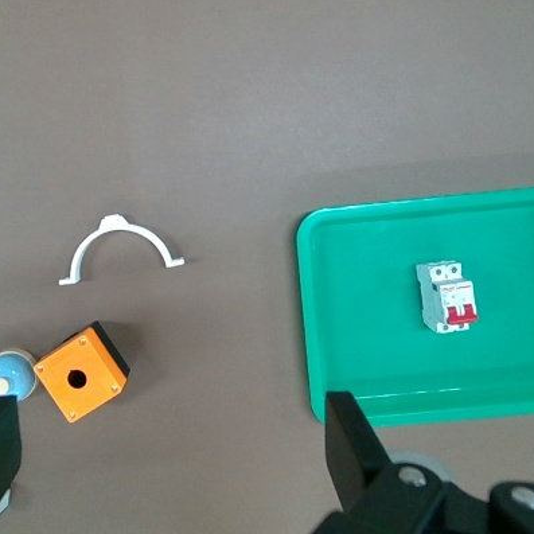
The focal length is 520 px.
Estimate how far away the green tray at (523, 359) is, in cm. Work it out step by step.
True size ≈ 26.2 cm
Edges: (439, 197), (459, 418)
Apparent size = √((459 − 439)² + (418 − 197)²) = 222 px
Distance = focal length × true size ÷ apparent size = 520 × 26.2 ÷ 222 = 61.4 cm
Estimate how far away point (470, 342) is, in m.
0.628
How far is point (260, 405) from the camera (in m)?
0.641
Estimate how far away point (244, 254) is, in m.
0.631
